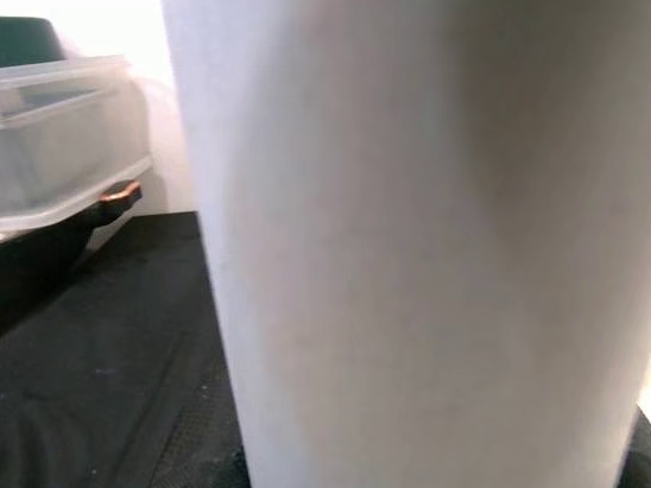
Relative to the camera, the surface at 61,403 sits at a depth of 32.7 centimetres.
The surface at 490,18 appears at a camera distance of 3.7 centimetres.
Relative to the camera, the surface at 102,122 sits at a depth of 55.7 centimetres.
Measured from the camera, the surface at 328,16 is 3.9 centimetres away.
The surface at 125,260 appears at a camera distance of 51.9 centimetres.
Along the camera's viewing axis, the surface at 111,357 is 36.9 centimetres out.
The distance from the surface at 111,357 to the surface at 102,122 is 30.9 centimetres.
